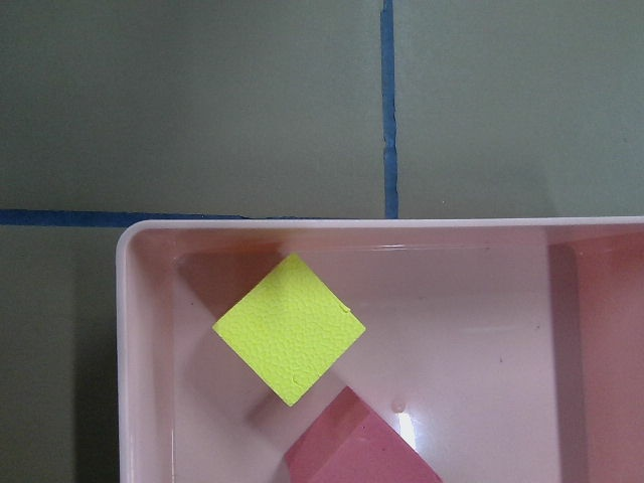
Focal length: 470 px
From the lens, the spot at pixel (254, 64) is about 13.0 inches away.
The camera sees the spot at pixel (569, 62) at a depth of 14.9 inches.
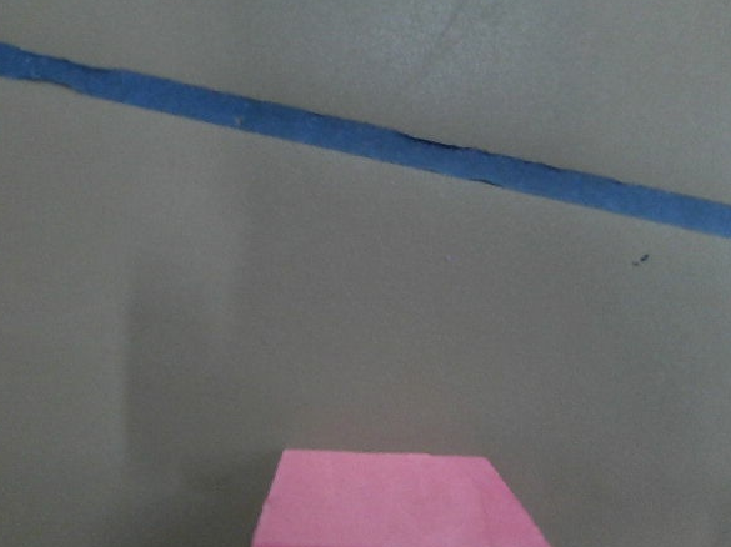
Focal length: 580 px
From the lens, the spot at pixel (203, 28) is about 6.8 inches away.
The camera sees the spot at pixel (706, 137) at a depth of 7.0 inches.
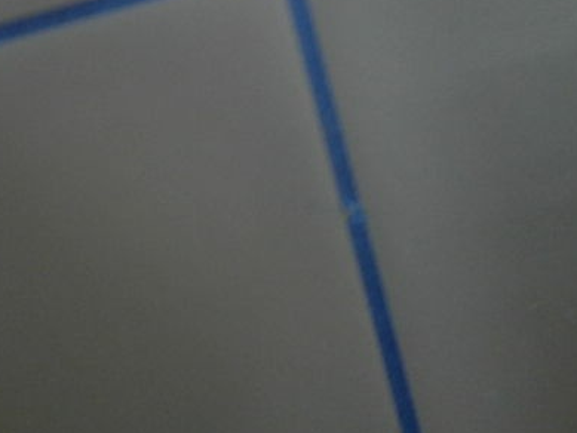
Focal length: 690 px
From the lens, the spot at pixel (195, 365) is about 14.4 inches away.
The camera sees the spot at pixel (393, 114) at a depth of 13.8 inches.
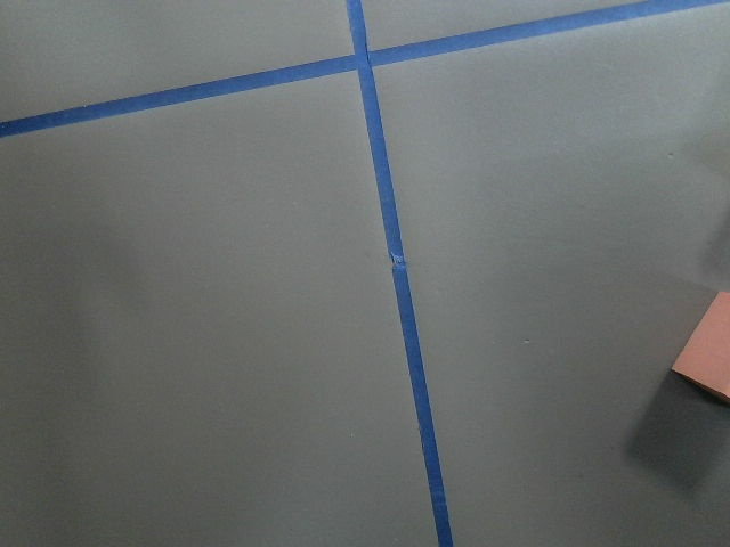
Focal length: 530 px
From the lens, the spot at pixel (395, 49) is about 13.8 inches away.
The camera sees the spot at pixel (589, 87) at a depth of 13.7 inches.
